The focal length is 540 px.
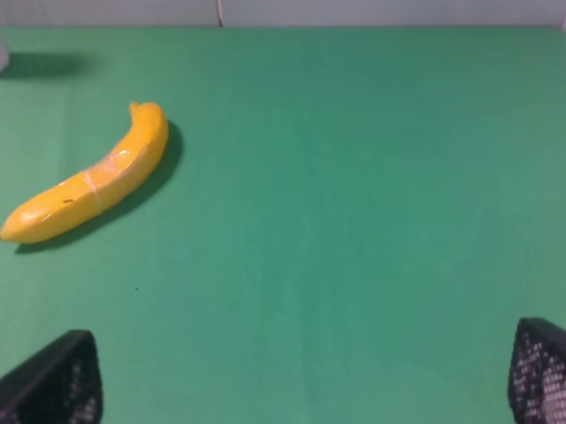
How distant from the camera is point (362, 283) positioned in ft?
1.43

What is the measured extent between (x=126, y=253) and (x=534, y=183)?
38.0cm

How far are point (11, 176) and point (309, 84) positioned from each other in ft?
1.05

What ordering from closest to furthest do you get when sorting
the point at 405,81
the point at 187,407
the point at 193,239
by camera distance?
the point at 187,407 → the point at 193,239 → the point at 405,81

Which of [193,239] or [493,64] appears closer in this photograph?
[193,239]

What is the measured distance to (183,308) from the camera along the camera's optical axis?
0.41m

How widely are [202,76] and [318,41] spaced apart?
0.515ft

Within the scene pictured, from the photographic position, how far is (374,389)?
377 millimetres

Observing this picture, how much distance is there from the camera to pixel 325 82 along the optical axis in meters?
0.61

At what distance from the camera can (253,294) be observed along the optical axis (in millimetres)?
425

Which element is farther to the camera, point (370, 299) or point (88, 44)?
point (88, 44)

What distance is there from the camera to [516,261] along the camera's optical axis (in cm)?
45.4

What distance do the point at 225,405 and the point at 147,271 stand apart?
0.13 meters

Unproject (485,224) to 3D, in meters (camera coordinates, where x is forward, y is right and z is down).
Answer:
(0.480, 0.178, 0.011)

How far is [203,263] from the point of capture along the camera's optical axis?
44.3cm

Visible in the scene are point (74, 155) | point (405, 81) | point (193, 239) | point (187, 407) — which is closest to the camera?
point (187, 407)

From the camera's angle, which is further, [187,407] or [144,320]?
[144,320]

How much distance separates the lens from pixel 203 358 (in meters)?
0.39

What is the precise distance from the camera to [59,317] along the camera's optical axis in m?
0.41

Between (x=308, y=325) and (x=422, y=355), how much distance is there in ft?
0.28

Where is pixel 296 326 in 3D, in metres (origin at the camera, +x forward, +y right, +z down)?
(0.408, 0.009, 0.086)

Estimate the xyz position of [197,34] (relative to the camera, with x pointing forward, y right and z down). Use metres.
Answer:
(0.675, -0.109, -0.223)

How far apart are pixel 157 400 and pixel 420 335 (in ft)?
0.64
